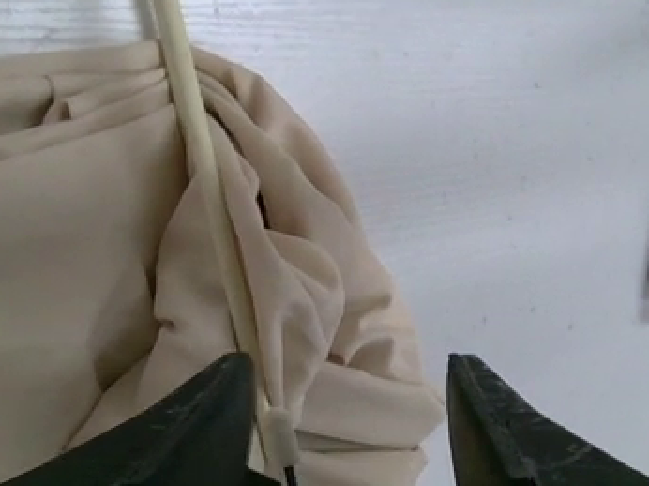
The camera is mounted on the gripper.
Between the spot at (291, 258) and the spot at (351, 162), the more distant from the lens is the spot at (351, 162).
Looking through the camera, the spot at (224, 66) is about 252 millimeters away.
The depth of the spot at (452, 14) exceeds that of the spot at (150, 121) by 71 millimeters.
